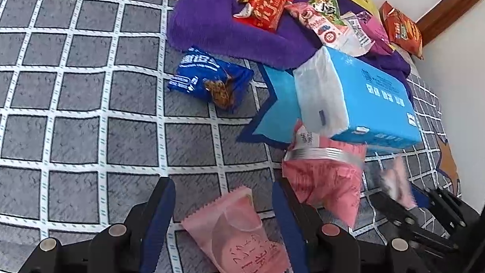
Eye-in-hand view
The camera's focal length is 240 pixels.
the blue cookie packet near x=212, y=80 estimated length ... 0.061 m
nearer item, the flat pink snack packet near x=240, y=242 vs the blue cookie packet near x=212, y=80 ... the flat pink snack packet
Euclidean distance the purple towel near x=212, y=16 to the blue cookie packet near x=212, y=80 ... 0.057 m
